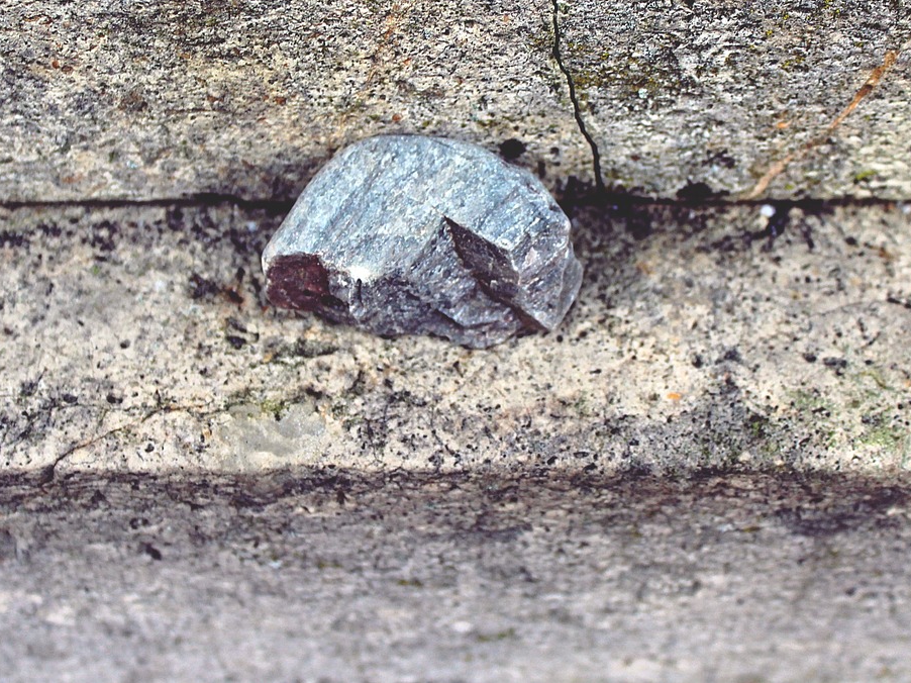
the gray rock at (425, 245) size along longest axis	8 centimetres.
